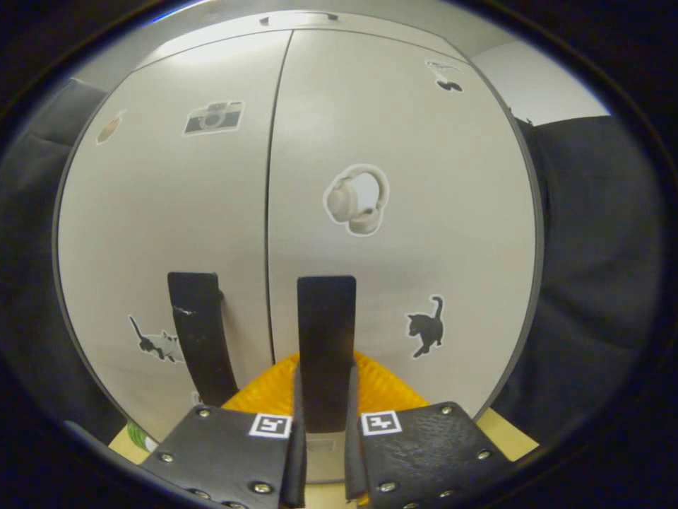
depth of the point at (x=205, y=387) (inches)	3.7
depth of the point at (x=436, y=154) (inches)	5.8
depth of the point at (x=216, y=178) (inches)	4.8
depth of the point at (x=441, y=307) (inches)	6.0
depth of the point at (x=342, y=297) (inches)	4.2
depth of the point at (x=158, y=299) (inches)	4.6
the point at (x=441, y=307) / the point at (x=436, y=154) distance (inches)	5.2
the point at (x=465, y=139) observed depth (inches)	6.0
